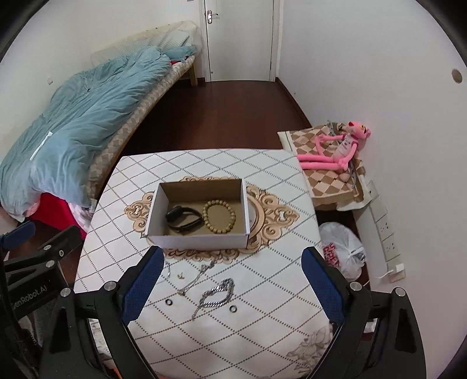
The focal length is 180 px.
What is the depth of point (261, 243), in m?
0.351
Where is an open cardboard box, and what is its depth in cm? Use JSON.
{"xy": [201, 239], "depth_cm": 29.8}
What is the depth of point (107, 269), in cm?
31.0
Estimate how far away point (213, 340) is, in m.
0.242
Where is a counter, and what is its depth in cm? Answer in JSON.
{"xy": [263, 335], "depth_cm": 24.5}
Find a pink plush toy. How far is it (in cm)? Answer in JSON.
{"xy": [347, 147], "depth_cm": 67.1}
